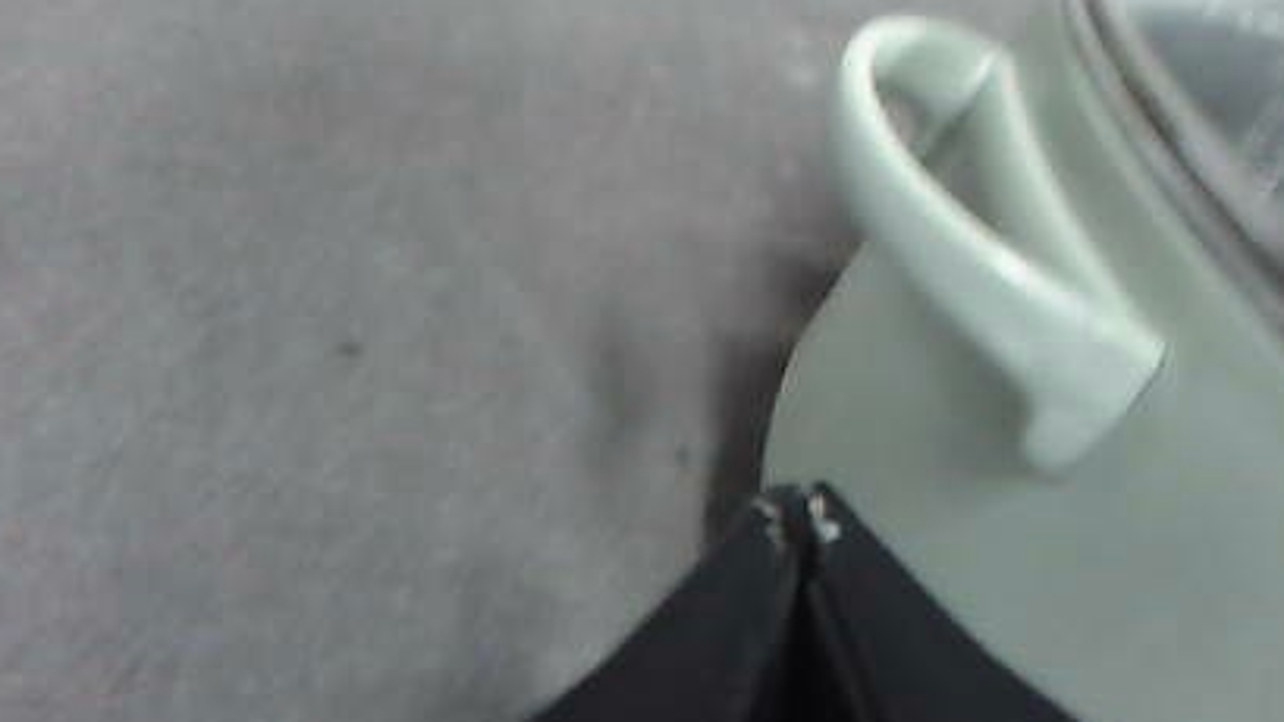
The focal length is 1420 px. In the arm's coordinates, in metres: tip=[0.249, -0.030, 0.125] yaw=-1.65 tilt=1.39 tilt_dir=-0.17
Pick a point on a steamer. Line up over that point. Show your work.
Steamer: at (1216, 560)
Where the gripper would land: below the picture
Gap right in the picture ≈ 0.060 m
Gap up in the picture ≈ 0.029 m
Picture right, in the arm's axes = (cos(yaw), sin(yaw)) = (cos(-1.65), sin(-1.65)) = (-0.079, -0.997)
Picture up, in the arm's axes = (-sin(yaw), cos(yaw)) = (0.997, -0.079)
Move = gap right * picture right + gap up * picture up = 0.060 * (-0.079, -0.997) + 0.029 * (0.997, -0.079) = (0.024, -0.062) m
New position = tip + move = (0.249, -0.030) + (0.024, -0.062) = (0.273, -0.092) m
Distance to move = sqrt(0.024^2 + (-0.062)^2) = 0.066 m
Lined up to begin with (within 0.02 m)? 0.066 >= 0.02, so no
